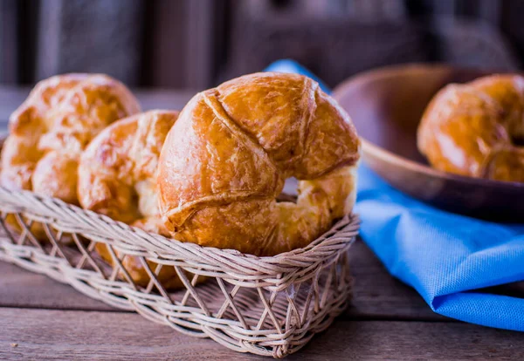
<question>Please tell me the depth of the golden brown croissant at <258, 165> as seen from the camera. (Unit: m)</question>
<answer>About 0.36 meters from the camera.</answer>
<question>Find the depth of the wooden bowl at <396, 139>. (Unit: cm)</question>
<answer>It's 59 centimeters away.</answer>
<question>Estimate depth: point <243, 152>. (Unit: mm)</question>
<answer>Close to 359 millimeters.</answer>
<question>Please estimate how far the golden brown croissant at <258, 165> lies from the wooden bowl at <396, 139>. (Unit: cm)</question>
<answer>Estimated: 26 centimeters.</answer>
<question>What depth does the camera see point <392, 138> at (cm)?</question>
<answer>59 centimeters from the camera.</answer>
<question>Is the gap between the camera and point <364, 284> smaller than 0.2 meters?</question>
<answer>nope</answer>
